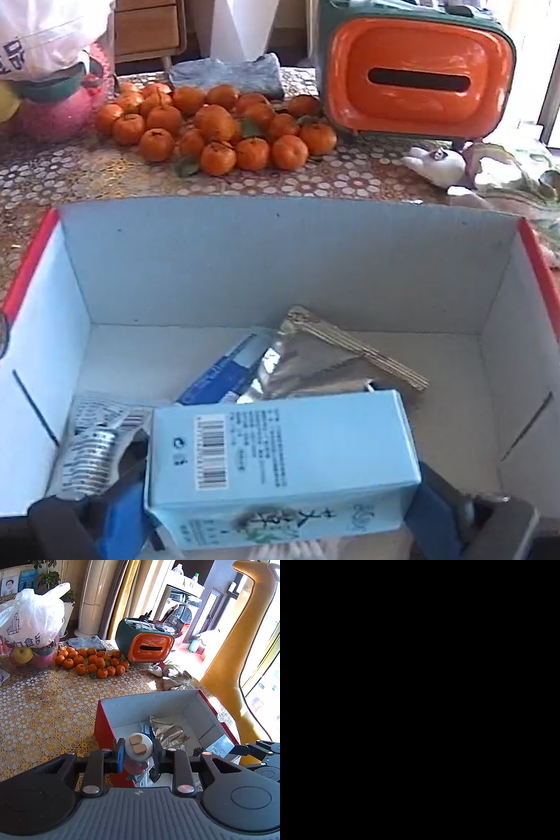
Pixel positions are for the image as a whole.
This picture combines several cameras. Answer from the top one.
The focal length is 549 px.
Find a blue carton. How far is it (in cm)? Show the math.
Location: (280, 459)
Endpoints: (147, 479), (417, 460)
Size in pixels = sqrt((417 - 147)^2 + (479 - 460)^2) = 271 px
True size ≈ 6.3 cm
Distance = focal length * true size / size in pixels = 549 * 6.3 / 271 = 12.8 cm
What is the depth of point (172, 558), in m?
0.271
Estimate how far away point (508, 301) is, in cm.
31.5
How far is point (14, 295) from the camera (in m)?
0.252
